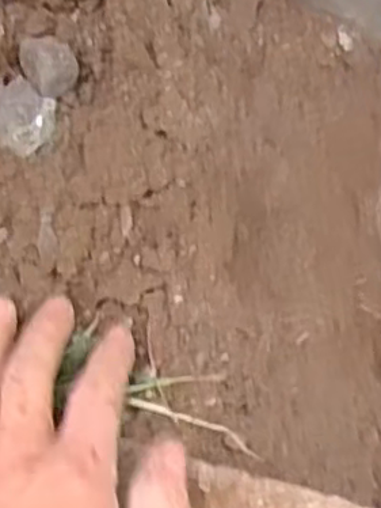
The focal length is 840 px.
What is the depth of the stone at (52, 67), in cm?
41.9
